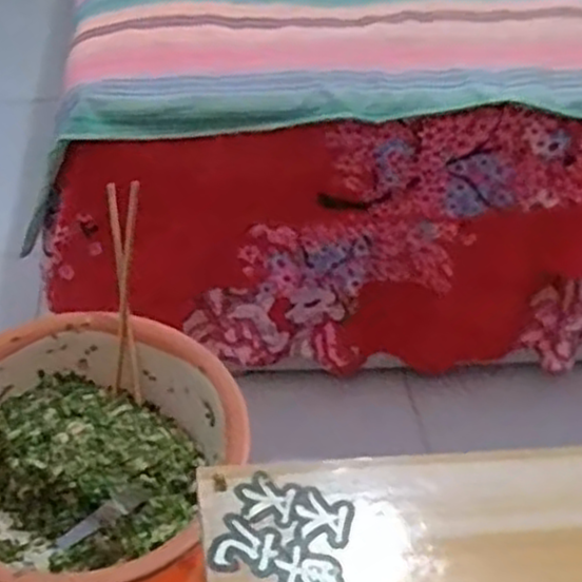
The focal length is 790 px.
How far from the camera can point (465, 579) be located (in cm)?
46.4

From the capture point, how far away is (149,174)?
97.2 cm

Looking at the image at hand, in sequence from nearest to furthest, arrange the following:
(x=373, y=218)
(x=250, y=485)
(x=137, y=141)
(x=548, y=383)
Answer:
(x=250, y=485) < (x=137, y=141) < (x=373, y=218) < (x=548, y=383)

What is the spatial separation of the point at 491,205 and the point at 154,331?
52.3 centimetres

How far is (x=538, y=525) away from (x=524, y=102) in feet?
2.06

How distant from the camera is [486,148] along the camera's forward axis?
3.419ft

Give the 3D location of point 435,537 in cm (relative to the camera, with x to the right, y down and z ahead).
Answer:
(8.4, 14.7, 48.5)

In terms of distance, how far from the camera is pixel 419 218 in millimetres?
1091

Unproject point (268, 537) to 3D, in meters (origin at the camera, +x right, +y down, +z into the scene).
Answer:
(-0.014, 0.147, 0.467)

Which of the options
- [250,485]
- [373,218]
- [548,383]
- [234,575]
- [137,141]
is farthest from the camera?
[548,383]

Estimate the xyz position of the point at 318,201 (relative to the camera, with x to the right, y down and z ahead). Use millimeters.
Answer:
(29, -112, 1052)

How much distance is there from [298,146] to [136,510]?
1.671 ft

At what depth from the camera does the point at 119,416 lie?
2.416ft

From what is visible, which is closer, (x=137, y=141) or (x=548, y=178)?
(x=137, y=141)

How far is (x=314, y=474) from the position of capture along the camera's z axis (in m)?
0.51

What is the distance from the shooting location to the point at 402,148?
1022mm

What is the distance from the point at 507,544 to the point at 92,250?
70.2cm

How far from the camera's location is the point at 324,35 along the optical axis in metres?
1.06

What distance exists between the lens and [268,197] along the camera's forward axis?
1035 millimetres

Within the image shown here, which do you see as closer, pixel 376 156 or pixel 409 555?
pixel 409 555

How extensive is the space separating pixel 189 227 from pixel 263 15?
0.30 m

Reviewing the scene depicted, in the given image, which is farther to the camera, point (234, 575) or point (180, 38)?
point (180, 38)

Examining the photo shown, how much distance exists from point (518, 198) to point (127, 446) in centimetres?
63.4
